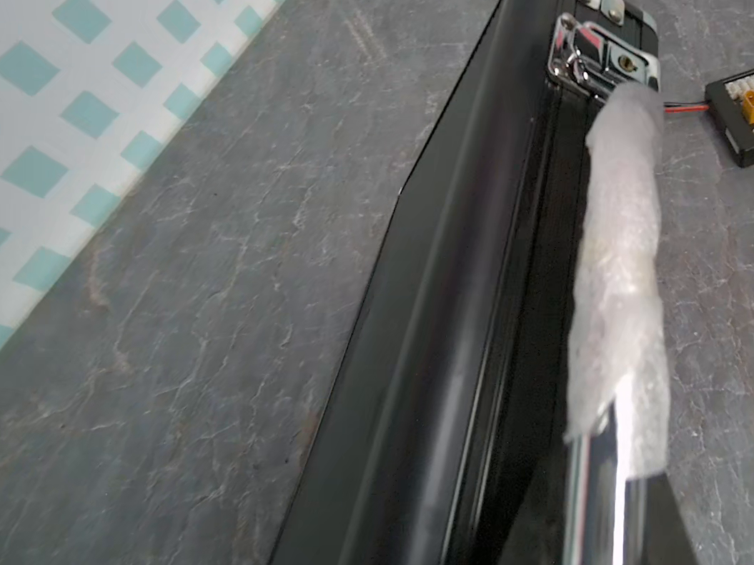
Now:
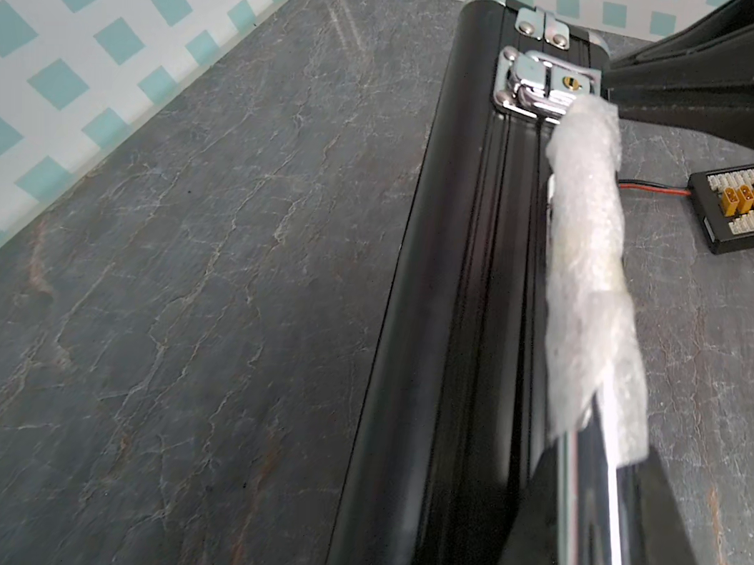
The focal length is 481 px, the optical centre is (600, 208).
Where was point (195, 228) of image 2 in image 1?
[223, 227]
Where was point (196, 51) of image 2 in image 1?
[211, 64]
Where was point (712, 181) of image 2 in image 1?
[731, 89]
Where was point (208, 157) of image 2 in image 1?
[229, 159]
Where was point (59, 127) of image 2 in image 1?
[99, 155]
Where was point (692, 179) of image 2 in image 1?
[709, 91]
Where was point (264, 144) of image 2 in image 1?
[278, 138]
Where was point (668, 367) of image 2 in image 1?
[699, 294]
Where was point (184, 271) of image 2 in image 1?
[217, 268]
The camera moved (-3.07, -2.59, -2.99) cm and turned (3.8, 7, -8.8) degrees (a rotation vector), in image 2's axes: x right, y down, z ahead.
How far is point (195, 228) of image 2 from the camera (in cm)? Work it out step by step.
Same point in image 1: (223, 227)
Lens distortion: small
With the camera's turn undone = (223, 227) rotated by (-3.8, -7, 8.8) degrees = (116, 193)
Disparity in x = 116 − 195 = -79 px
Pixels from centre = 116 − 600 = -484 px
Depth = (focal length × move right − pixels from centre × move ahead) ÷ disparity = (481 × (-3.07) − (-484) × (-2.99)) ÷ (-79) = (-1476.67 − 1447.16) ÷ (-79) = -2923.83 ÷ (-79) = 37.0 cm
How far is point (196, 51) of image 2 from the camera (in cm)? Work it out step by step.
Same point in image 1: (211, 64)
Lens distortion: small, but non-square pixels can throw off triangulation
Estimated depth ≈ 51.3 cm
